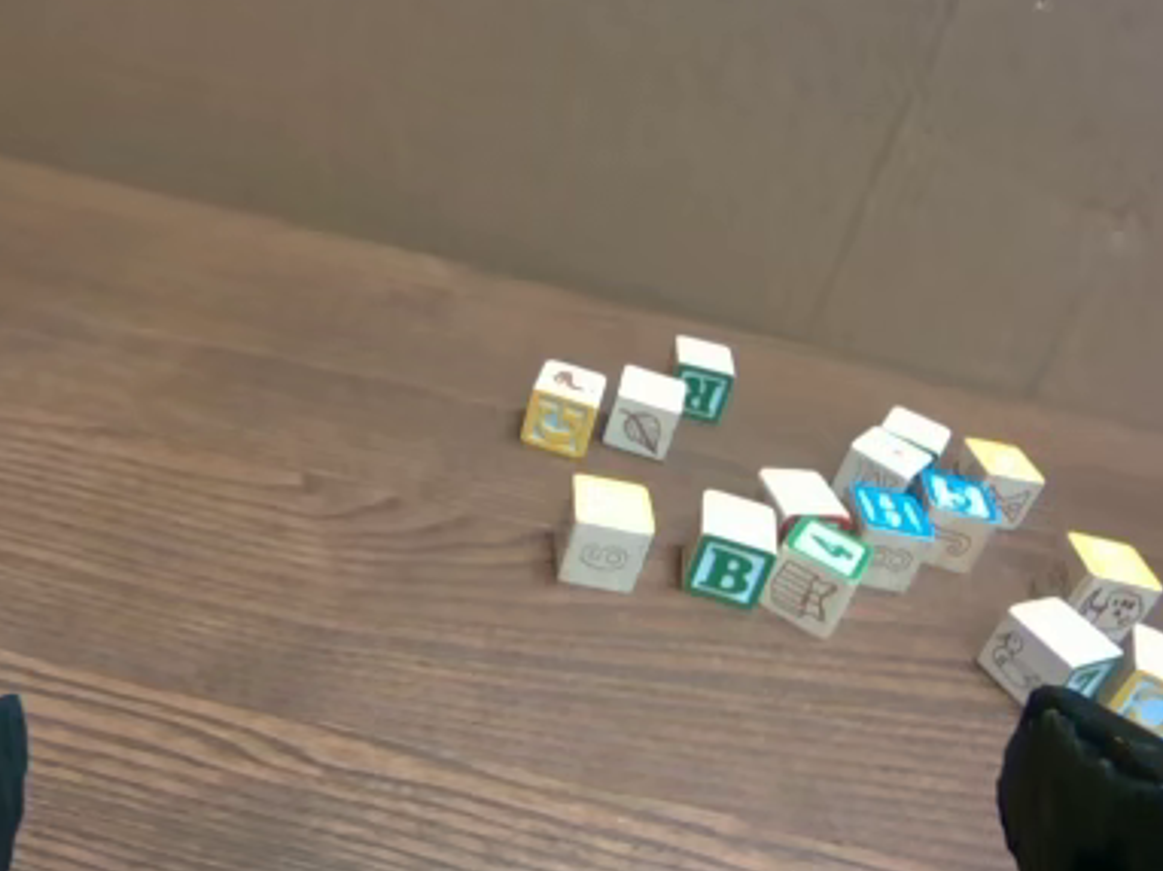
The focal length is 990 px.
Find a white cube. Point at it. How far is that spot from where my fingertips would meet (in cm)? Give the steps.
Where the fingertips would meet: pixel (466, 743), depth ~ 9.5 cm
White cube: pixel (1051, 650), depth ~ 36.0 cm
Ahead = object depth - fingertip depth = 36.0 - 9.5 = 26.5 cm
Right of the fingertips ~ 21.2 cm
Down from the fingertips ~ 6.0 cm
Distance = sqrt(ahead**2 + right**2 + down**2) = sqrt(26.5**2 + 21.2**2 + 6.0**2) = 34.5 cm
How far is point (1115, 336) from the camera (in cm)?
60.2
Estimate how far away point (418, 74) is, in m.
0.599
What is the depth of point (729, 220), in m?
0.608
